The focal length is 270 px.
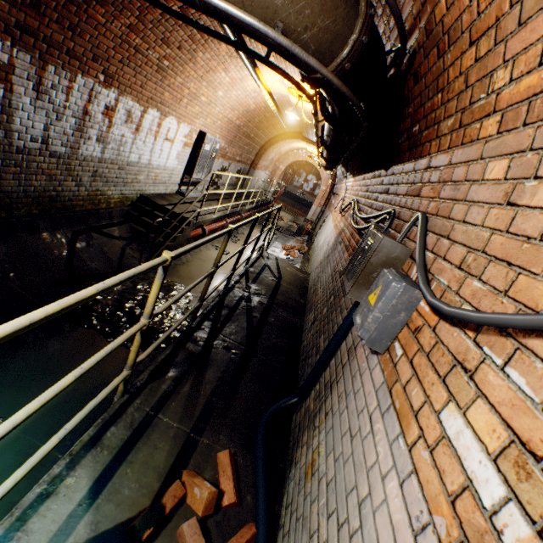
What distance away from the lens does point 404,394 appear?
119 centimetres

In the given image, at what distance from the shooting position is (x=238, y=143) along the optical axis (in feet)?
35.8

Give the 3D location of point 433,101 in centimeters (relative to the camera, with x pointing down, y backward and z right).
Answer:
(-113, -181, 108)

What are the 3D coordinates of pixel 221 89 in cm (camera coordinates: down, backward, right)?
(-456, -680, -124)

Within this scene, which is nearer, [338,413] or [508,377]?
[508,377]

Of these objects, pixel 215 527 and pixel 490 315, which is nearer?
pixel 490 315

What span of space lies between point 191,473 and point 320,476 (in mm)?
856

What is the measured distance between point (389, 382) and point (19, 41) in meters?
4.92

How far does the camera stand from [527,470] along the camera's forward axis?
0.62 m

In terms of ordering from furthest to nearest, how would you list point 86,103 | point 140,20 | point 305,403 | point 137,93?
point 137,93, point 86,103, point 140,20, point 305,403

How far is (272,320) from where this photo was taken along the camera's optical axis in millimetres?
4082

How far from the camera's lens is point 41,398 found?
3.75 feet

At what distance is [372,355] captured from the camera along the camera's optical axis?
1.63 m

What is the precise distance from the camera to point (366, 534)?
1027mm

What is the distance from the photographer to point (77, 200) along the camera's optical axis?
4938mm

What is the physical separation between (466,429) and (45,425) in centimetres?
336

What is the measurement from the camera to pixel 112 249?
17.5 feet

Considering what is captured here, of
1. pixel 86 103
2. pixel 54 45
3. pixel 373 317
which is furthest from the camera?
pixel 86 103

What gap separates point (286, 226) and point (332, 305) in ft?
47.5

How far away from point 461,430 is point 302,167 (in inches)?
1402

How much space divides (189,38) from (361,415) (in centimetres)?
606

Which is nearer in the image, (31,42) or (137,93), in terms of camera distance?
(31,42)

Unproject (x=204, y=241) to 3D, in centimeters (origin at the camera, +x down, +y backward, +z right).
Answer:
(-24, -214, -53)
